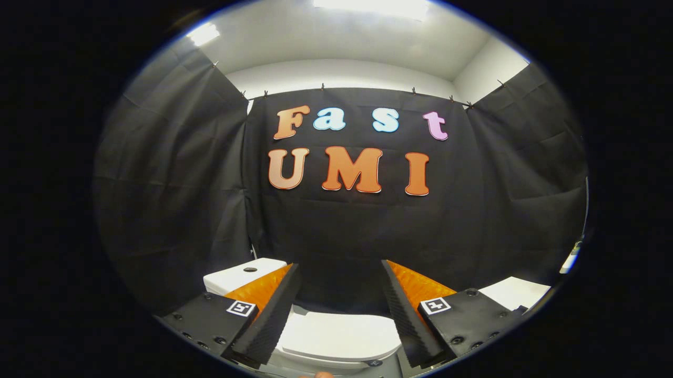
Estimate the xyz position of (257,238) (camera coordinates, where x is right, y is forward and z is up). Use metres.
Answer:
(-0.665, 1.189, -0.381)

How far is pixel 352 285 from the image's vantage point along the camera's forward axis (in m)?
1.054

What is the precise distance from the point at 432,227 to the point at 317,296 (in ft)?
3.334

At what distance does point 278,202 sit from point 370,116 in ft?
3.157

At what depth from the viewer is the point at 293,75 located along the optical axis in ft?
4.416

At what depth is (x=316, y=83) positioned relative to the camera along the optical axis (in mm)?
1311

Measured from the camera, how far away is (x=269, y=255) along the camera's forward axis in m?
1.172

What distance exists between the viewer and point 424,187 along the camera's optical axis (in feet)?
3.382

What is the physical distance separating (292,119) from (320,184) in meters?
0.648

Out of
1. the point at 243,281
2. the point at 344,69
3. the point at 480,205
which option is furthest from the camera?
the point at 344,69

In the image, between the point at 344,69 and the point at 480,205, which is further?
the point at 344,69

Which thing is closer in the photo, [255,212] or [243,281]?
[243,281]

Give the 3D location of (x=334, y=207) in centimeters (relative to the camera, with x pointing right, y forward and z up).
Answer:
(-5.1, 108.7, -8.0)

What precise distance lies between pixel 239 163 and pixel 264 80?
4.006ft

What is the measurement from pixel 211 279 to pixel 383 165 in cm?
112.3

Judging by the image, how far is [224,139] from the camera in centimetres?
103.4

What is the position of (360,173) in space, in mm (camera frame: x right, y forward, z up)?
(115, 1077, 164)

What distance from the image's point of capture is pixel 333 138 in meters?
1.124

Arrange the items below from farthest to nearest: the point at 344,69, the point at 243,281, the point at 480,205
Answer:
the point at 344,69 > the point at 480,205 > the point at 243,281

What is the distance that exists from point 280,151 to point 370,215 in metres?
0.815

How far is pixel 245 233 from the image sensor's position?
116.7cm

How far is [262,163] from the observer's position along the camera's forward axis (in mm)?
1192
